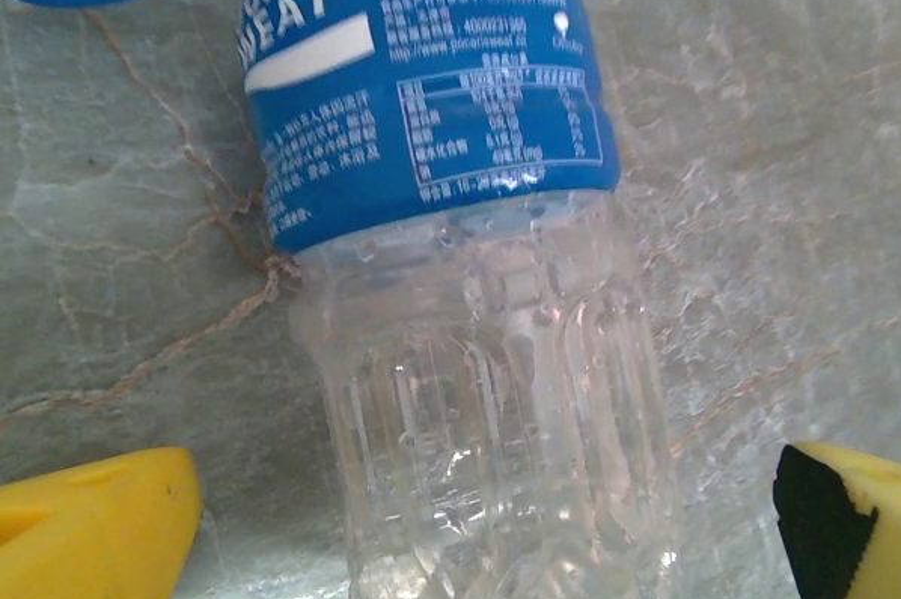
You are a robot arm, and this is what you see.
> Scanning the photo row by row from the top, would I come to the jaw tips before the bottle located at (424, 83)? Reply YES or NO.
NO.
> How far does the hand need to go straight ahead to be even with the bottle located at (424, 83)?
The bottle located at (424, 83) is 0.6 in ahead.
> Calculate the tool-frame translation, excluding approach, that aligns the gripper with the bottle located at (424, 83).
Move the gripper 0.3 in to the left and 2.3 in up.
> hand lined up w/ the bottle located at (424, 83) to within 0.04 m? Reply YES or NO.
NO.
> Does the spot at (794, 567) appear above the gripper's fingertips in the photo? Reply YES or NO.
NO.
